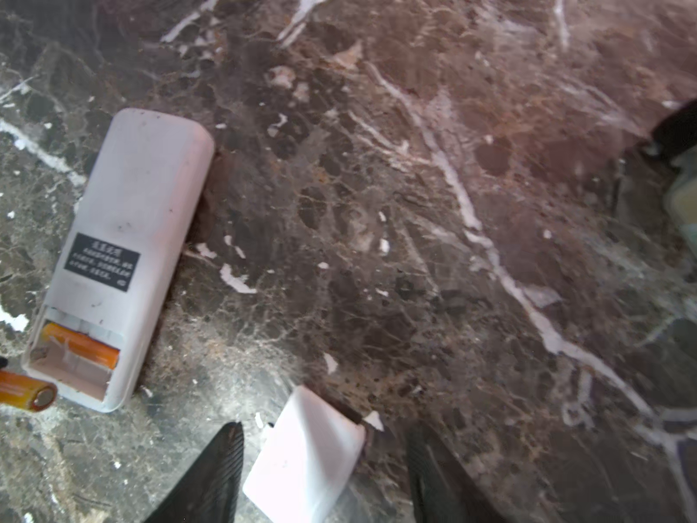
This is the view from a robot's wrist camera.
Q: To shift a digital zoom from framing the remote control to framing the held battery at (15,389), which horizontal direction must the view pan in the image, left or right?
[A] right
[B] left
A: [B]
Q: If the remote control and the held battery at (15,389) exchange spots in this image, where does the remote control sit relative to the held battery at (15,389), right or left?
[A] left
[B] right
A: [A]
